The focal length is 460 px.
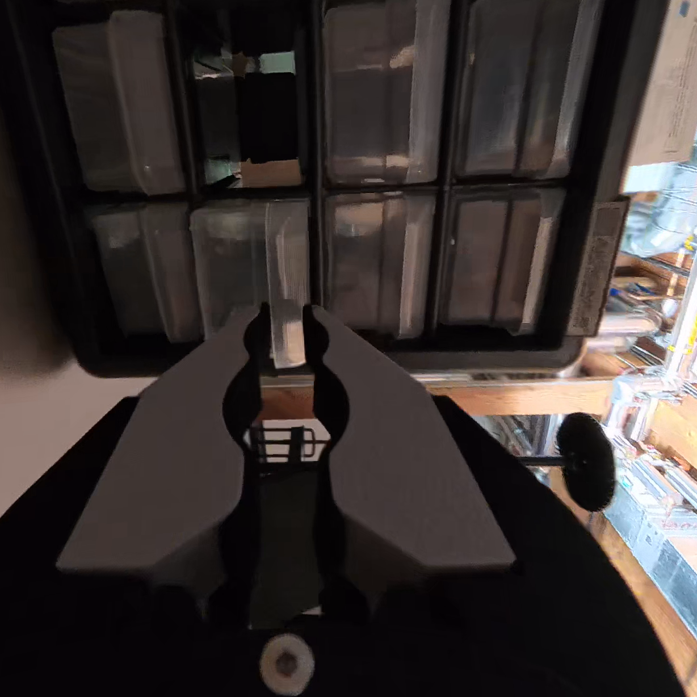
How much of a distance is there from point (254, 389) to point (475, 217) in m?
0.112

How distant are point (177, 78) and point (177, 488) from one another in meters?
0.140

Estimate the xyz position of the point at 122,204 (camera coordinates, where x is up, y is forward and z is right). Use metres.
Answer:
(0.055, 0.164, -0.087)

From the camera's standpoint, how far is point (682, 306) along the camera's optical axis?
2.834 m

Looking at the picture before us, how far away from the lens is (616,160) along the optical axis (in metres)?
0.161

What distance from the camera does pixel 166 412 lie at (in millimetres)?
87

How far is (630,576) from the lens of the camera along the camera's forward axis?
3.788m

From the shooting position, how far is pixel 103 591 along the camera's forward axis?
0.057 metres

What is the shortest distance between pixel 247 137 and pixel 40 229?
0.289 feet

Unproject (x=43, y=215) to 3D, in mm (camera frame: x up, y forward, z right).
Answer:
(49, 154, -112)

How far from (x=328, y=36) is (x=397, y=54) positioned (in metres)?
0.023

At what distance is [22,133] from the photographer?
143 mm

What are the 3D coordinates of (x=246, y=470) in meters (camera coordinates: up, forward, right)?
(-0.021, 0.076, -0.018)

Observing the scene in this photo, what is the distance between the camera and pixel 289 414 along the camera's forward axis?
10.251 ft

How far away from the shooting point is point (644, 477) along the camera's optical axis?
2814mm

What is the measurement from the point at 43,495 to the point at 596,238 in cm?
17.9

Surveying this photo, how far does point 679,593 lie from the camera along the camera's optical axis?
8.519 feet
